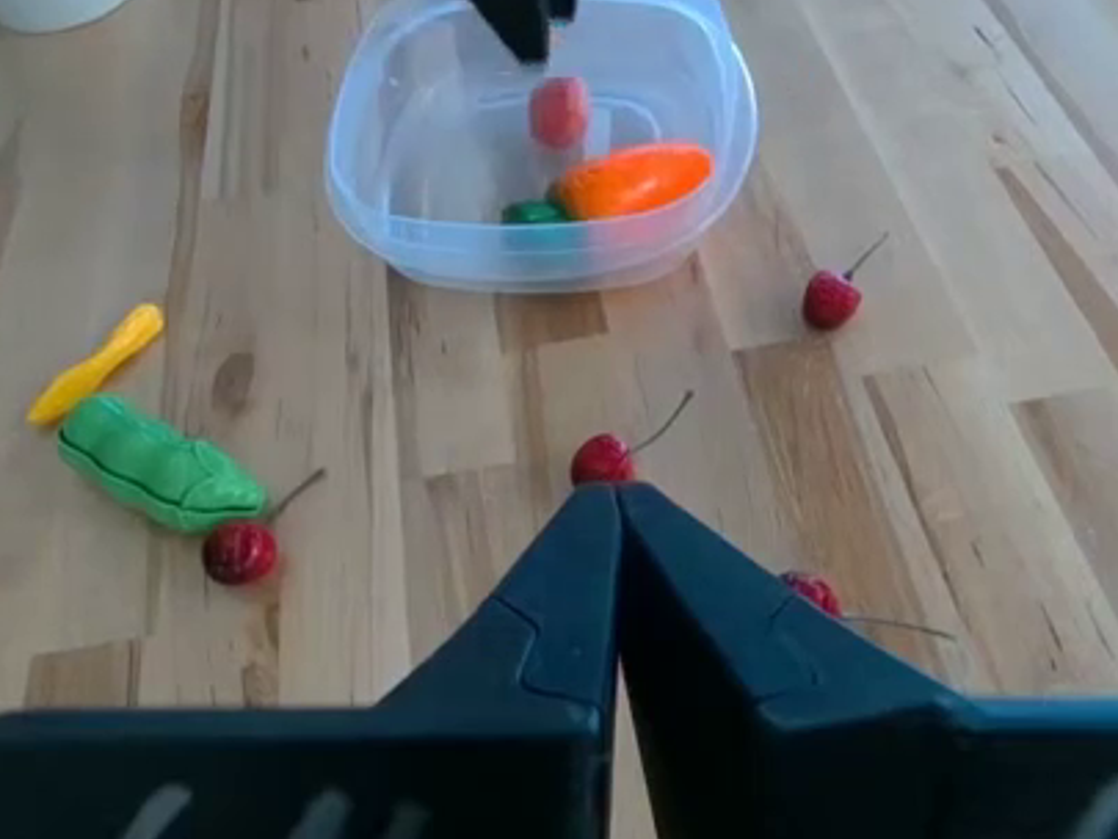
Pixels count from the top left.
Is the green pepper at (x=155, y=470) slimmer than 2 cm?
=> nope
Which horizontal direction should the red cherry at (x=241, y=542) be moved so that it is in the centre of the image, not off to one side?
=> right
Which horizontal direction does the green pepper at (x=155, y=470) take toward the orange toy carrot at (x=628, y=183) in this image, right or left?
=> right
